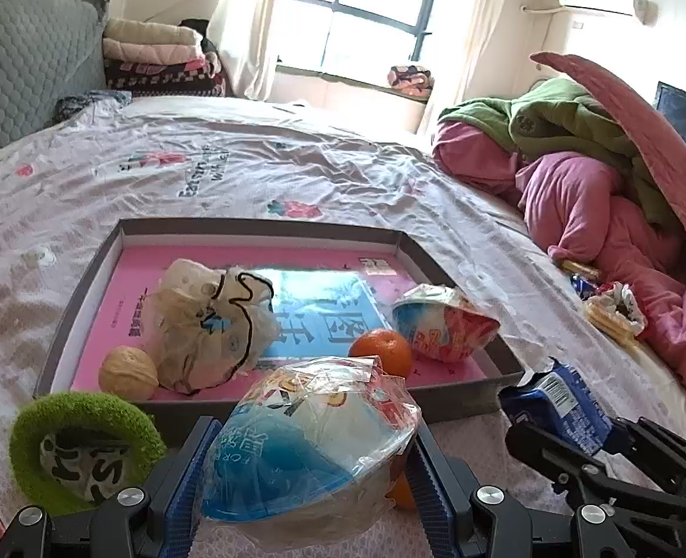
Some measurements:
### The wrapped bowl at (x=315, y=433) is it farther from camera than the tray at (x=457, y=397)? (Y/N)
N.

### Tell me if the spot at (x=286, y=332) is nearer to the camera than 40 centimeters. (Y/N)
Y.

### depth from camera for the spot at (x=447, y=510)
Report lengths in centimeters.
Close to 6.7 centimeters.

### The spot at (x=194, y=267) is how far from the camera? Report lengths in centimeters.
The spot at (x=194, y=267) sits about 21.3 centimeters away.

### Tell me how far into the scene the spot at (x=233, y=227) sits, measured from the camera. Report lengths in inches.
Somewhere near 13.7 inches.

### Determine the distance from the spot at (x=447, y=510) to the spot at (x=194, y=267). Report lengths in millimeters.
Roughly 195 millimeters in a straight line.

